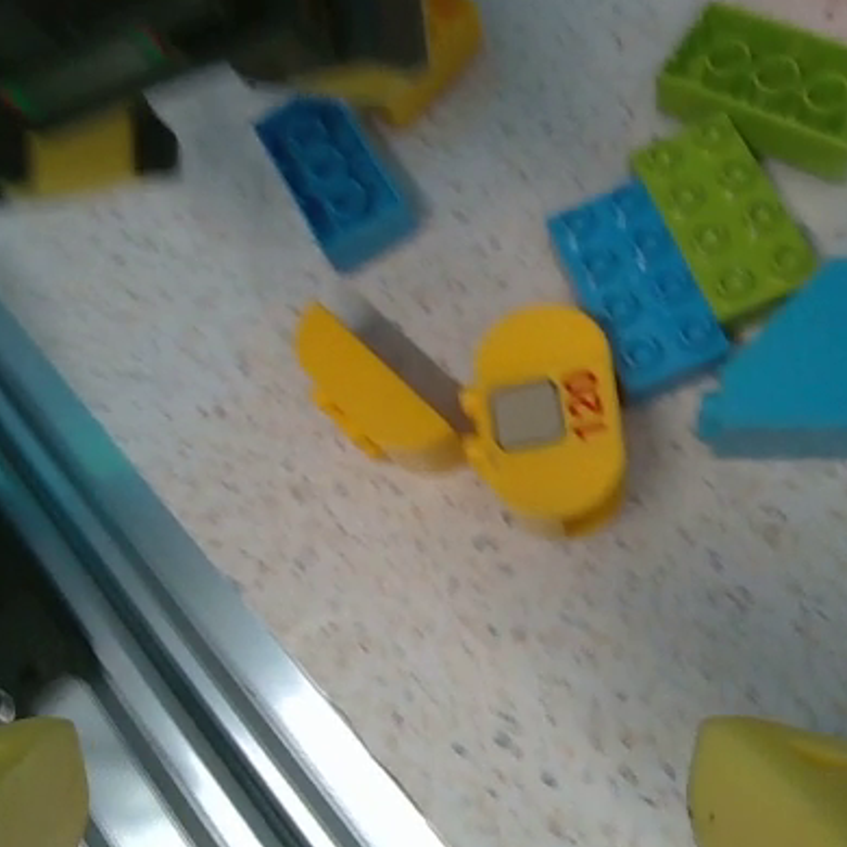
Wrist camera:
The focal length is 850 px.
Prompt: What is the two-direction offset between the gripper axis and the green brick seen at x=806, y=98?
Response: 5.0 inches to the right, then 2.1 inches up

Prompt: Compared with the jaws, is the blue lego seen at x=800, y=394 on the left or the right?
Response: right

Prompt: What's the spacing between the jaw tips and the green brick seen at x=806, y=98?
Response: around 9.7 inches

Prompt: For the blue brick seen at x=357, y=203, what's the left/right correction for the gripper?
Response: 0.3 inches to the left

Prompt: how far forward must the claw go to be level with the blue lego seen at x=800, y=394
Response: around 5.2 inches

